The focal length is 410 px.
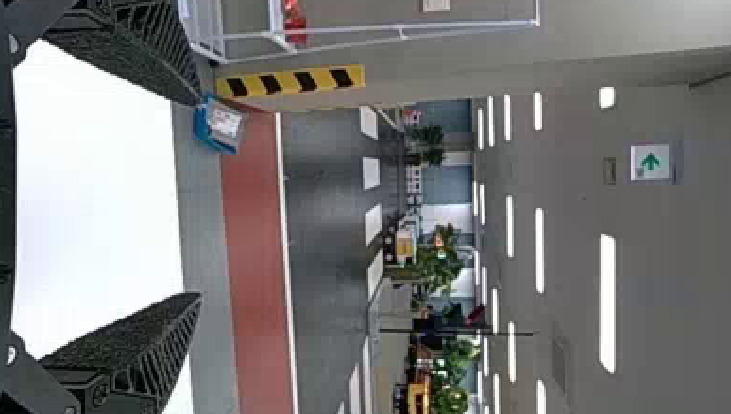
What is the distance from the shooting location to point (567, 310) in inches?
196.80

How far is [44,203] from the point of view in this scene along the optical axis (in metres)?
0.341

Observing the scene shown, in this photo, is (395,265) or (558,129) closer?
(558,129)

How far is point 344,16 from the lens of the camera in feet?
6.542

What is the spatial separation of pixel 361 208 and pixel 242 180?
406.2 cm

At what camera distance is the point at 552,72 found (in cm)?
207.8

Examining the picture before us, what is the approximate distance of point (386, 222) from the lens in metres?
9.509

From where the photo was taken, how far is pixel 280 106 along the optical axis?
2691mm

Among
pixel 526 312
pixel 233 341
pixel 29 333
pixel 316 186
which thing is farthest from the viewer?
pixel 526 312

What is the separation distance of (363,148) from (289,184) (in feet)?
12.298

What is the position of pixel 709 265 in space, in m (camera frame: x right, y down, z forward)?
(2.007, 0.342, 2.404)

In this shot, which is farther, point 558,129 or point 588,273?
point 558,129

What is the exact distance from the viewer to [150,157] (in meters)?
0.468

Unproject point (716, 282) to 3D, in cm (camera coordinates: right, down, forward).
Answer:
(199.3, 42.9, 233.9)

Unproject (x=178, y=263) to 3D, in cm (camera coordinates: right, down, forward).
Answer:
(-23.7, 7.2, 51.4)

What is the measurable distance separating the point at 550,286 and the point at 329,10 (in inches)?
198.16

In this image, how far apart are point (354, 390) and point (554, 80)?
4.587 meters

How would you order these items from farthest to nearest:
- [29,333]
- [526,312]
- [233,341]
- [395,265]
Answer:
[395,265]
[526,312]
[233,341]
[29,333]

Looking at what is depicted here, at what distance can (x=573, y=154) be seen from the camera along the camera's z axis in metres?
4.605

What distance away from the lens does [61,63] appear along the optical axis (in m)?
0.360

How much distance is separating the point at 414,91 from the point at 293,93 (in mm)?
696

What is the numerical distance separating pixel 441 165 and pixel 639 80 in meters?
9.950

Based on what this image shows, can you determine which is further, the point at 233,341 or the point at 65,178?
the point at 233,341
